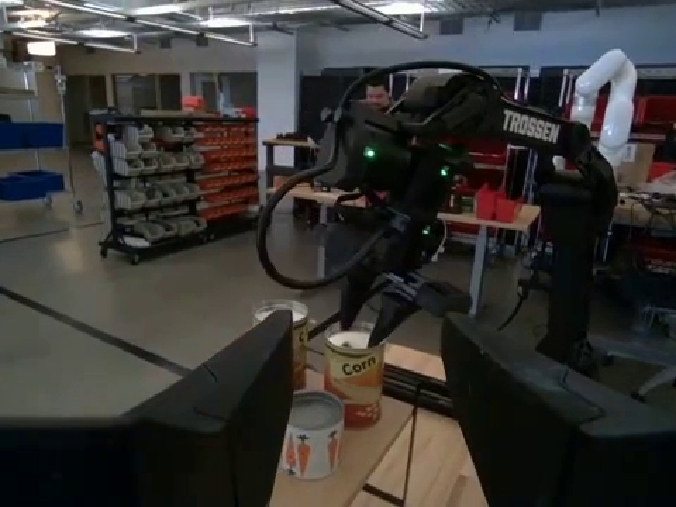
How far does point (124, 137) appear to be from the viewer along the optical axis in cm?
410.4

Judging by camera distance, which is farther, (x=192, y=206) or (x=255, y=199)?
(x=255, y=199)

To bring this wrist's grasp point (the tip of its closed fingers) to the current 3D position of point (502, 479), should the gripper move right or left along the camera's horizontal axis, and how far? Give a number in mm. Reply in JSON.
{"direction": "right", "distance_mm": 19}

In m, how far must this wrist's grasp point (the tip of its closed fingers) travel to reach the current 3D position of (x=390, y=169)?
0.30

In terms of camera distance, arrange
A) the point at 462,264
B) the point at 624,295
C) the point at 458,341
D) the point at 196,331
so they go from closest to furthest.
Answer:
1. the point at 458,341
2. the point at 624,295
3. the point at 196,331
4. the point at 462,264

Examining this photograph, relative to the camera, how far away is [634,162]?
2313 millimetres

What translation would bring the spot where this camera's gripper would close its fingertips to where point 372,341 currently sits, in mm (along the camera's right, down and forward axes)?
(26, 72, 366)

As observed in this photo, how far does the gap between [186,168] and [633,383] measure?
4.22 meters

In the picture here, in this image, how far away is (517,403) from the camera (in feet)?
0.24

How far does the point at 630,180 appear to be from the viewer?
7.566 ft

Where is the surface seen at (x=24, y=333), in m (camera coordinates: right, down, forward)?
(-1.924, 0.488, 2.757)

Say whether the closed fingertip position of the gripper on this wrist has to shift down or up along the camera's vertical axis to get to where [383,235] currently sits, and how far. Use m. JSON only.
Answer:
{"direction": "up", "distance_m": 0.036}

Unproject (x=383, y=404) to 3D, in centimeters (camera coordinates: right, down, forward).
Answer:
(5.4, 18.0, 54.0)

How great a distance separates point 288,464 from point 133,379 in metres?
2.23

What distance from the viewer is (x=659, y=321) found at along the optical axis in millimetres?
2259

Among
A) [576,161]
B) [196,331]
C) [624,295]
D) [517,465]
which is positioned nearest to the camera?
[517,465]

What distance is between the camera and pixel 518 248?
4510 mm

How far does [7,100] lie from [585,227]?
240.80 inches

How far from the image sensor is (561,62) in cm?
469.9

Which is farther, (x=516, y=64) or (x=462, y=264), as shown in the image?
(x=516, y=64)

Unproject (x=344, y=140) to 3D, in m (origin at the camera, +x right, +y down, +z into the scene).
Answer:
(0.005, -0.096, 0.389)

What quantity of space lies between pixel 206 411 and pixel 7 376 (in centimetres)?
286.9

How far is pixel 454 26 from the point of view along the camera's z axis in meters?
5.07

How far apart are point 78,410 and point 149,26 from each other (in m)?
4.93

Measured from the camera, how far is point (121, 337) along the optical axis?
279.9cm

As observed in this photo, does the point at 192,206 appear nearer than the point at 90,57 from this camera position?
Yes

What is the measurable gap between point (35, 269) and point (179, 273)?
1.20m
